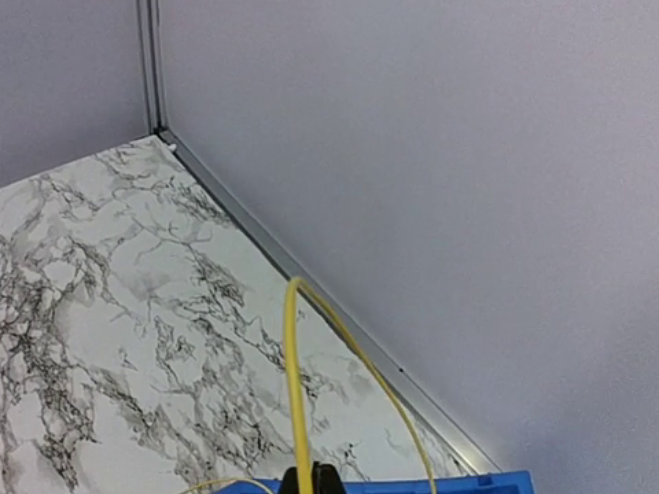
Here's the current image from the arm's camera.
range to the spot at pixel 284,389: 46.2 centimetres
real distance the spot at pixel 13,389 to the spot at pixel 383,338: 40.8 centimetres
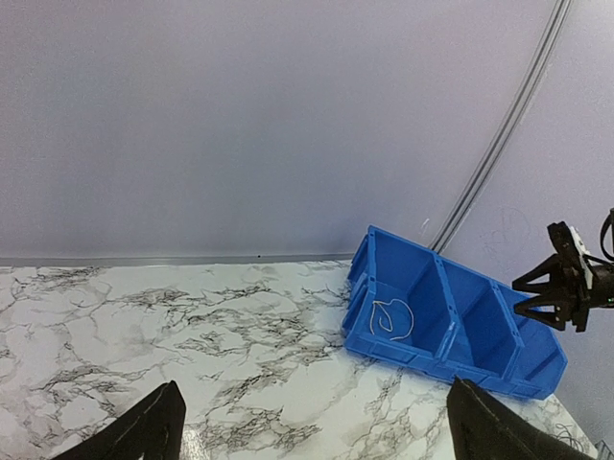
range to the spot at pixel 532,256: 67.6 centimetres
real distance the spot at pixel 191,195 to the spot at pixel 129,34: 25.9 centimetres
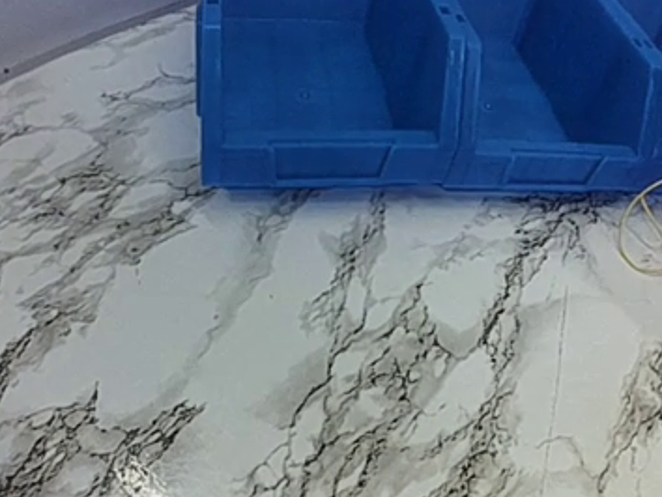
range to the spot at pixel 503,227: 42.0 centimetres
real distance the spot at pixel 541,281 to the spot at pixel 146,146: 28.1 centimetres
